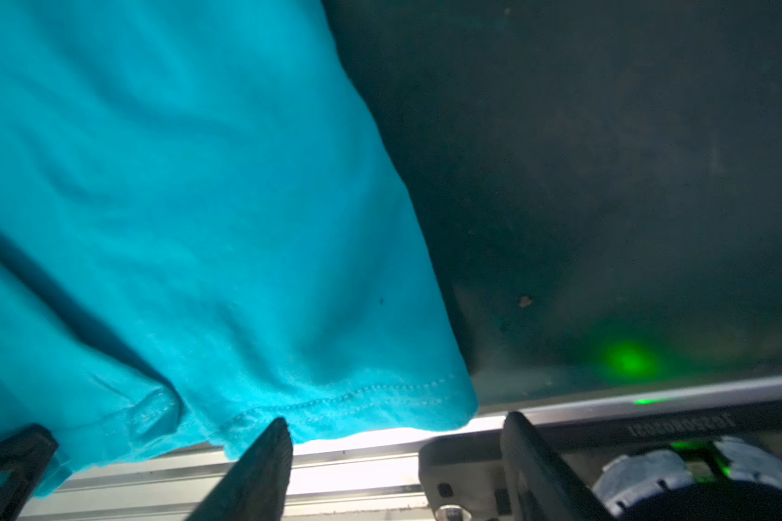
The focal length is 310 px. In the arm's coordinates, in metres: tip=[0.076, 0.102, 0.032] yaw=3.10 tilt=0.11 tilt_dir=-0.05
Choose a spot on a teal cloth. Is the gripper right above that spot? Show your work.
Teal cloth: at (190, 278)
Going straight down, the gripper lands at: (389, 398)
Offset right in the image ≈ -0.066 m
Offset up in the image ≈ 0.038 m
Image right, in the arm's axes = (cos(yaw), sin(yaw)) = (cos(3.10), sin(3.10)) = (-0.999, 0.042)
Image up, in the arm's axes = (-sin(yaw), cos(yaw)) = (-0.042, -0.999)
Move = offset right * image right + offset up * image up = -0.066 * (-0.999, 0.042) + 0.038 * (-0.042, -0.999) = (0.064, -0.041) m
New position = tip + move = (0.076, 0.102) + (0.064, -0.041) = (0.140, 0.061) m
Distance to move = sqrt(0.064^2 + (-0.041)^2) = 0.076 m
Lined up (within 0.02 m)? 0.076 >= 0.02, so no
